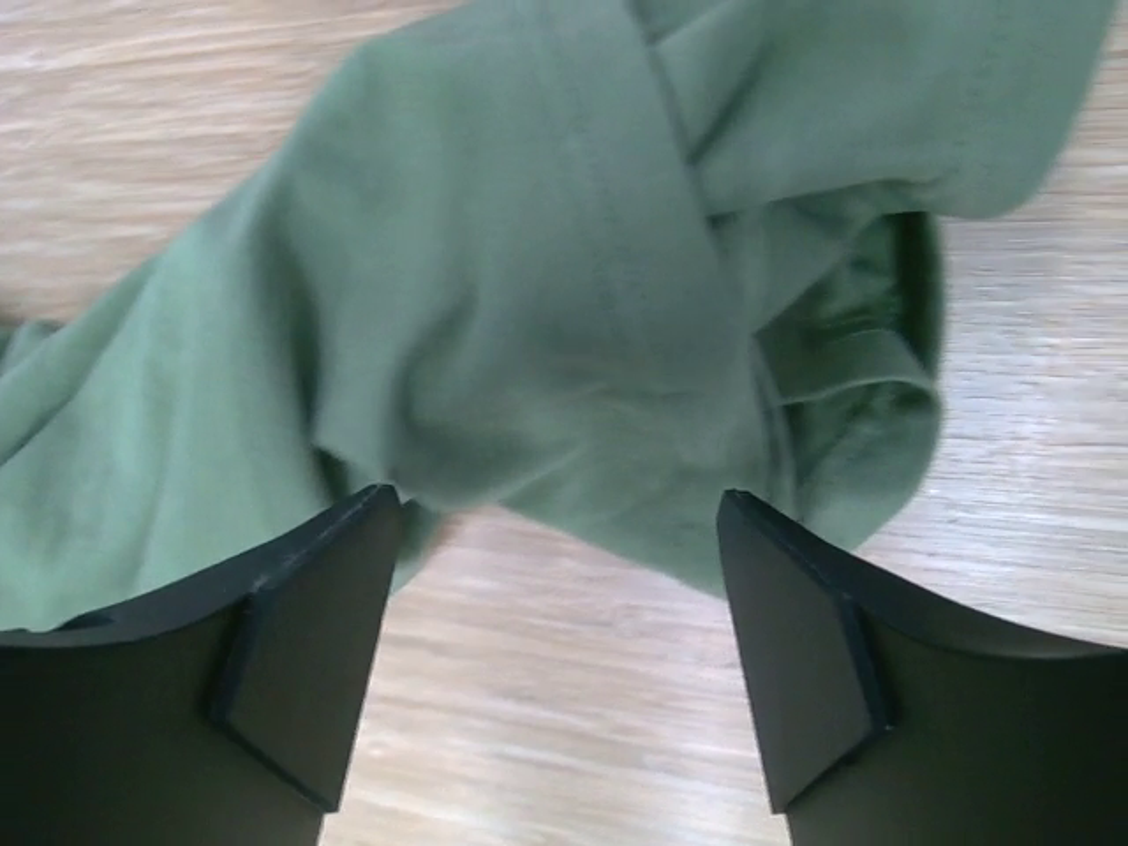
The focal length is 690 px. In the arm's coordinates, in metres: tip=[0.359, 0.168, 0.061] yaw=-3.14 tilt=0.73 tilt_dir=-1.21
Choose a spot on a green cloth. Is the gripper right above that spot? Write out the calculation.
Green cloth: at (586, 265)
Where the gripper would land: (580, 480)
Offset right in the picture ≈ 0.007 m
Offset up in the picture ≈ 0.050 m
Picture right, in the arm's axes = (cos(yaw), sin(yaw)) = (cos(-3.14), sin(-3.14)) = (-1.000, -0.002)
Picture up, in the arm's axes = (-sin(yaw), cos(yaw)) = (0.002, -1.000)
Move = offset right × picture right + offset up × picture up = 0.007 × (-1.000, -0.002) + 0.050 × (0.002, -1.000) = (-0.007, -0.050) m
Goal = tip + move = (0.359, 0.168) + (-0.007, -0.050) = (0.352, 0.118) m
Distance to move = √((-0.007)² + (-0.050)²) = 0.050 m
Lined up (within 0.02 m)? 0.050 ≥ 0.02, so no
